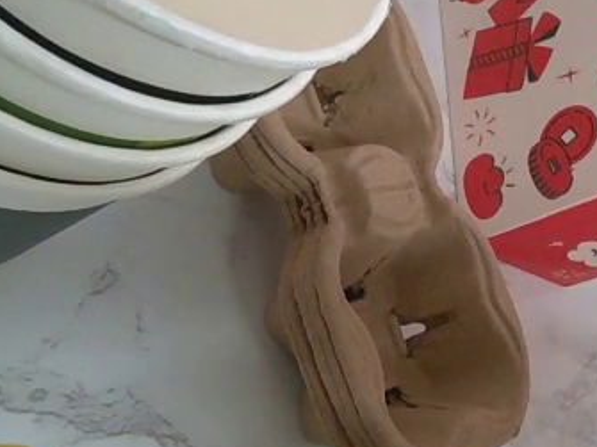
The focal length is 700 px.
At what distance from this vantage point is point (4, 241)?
0.557 feet

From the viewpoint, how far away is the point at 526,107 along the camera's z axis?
38.1 centimetres

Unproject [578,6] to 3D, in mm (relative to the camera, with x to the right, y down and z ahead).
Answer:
(153, -119, 372)

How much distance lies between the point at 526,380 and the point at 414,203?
8.9 centimetres

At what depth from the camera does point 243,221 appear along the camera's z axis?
297 mm

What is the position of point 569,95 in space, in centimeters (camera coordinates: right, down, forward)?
(14.4, -6.8, 36.0)

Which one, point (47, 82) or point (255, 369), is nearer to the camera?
point (47, 82)

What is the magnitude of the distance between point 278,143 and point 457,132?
0.208 metres

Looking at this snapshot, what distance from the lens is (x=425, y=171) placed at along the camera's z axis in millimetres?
288

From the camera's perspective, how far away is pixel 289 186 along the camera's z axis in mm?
249

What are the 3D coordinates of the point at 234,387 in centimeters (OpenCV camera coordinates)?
(-2.4, 6.2, 26.5)

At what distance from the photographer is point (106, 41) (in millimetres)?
96

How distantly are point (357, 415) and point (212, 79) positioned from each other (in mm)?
146

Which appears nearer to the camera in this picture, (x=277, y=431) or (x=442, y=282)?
(x=277, y=431)

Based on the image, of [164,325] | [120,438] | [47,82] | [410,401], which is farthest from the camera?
[410,401]

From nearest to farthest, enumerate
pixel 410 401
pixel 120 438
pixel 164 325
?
1. pixel 120 438
2. pixel 164 325
3. pixel 410 401

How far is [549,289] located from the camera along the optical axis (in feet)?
1.423

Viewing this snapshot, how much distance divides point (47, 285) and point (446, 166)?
9.60 inches

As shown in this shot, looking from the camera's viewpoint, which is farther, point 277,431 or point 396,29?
point 396,29

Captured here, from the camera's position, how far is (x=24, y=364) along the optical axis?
223 millimetres

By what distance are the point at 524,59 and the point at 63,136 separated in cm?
33.2

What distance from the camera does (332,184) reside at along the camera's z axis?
0.257 metres

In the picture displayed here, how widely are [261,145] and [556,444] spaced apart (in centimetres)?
26.6
